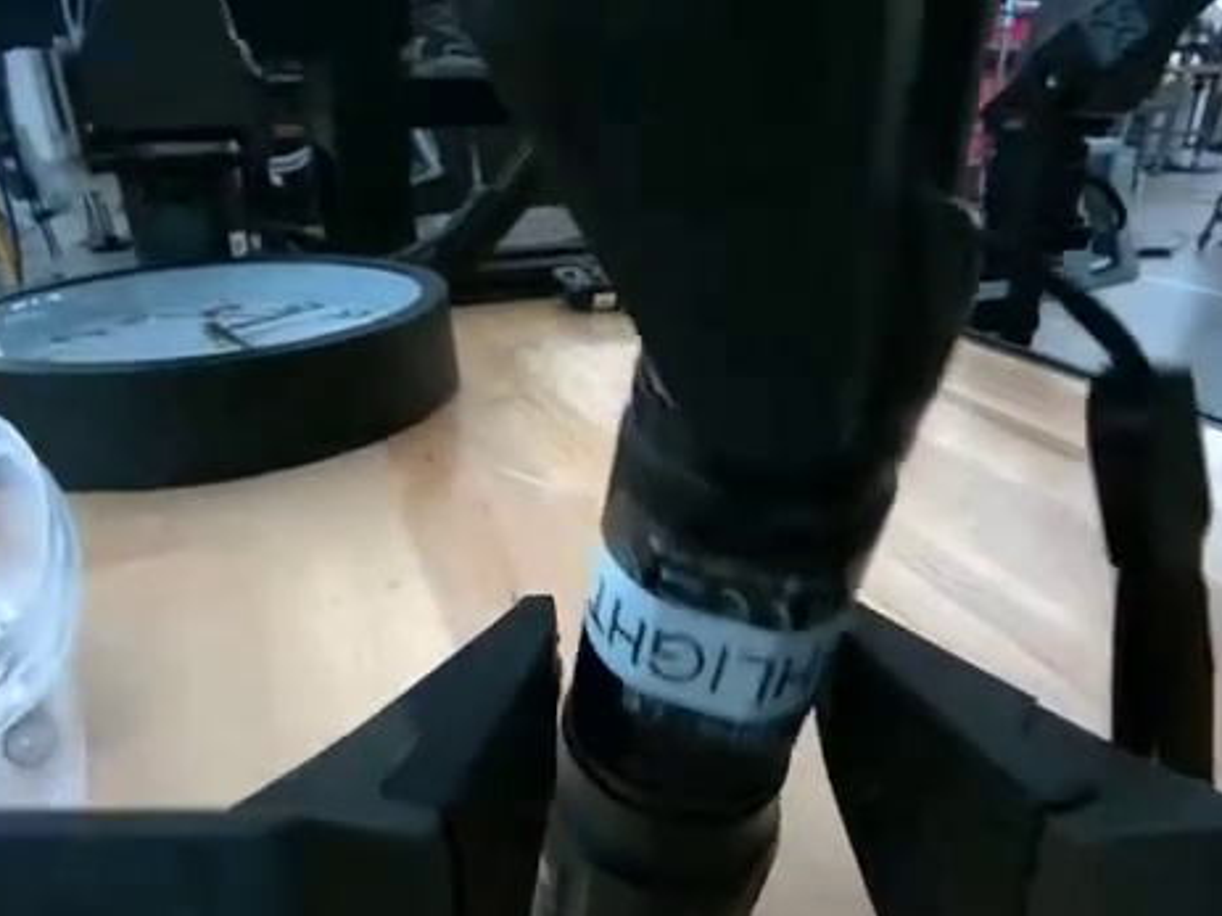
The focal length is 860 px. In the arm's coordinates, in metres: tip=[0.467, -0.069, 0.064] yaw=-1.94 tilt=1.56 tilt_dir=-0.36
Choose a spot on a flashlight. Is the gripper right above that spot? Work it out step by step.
Flashlight: pixel (719, 661)
Going straight down, the gripper lands: below the image
Gap right in the image ≈ 0.002 m
Gap up in the image ≈ -0.026 m (measured parallel to the ground, though from here the point appears above the landing spot)
Image right, in the arm's axes = (cos(yaw), sin(yaw)) = (cos(-1.94), sin(-1.94)) = (-0.361, -0.933)
Image up, in the arm's axes = (-sin(yaw), cos(yaw)) = (0.933, -0.361)
Move = gap right * image right + gap up * image up = 0.002 * (-0.361, -0.933) + (-0.026) * (0.933, -0.361) = (-0.025, 0.008) m
New position = tip + move = (0.467, -0.069) + (-0.025, 0.008) = (0.442, -0.061) m
Length of the move = sqrt((-0.025)^2 + 0.008^2) = 0.026 m
Lined up (within 0.02 m)? 0.026 >= 0.02, so no
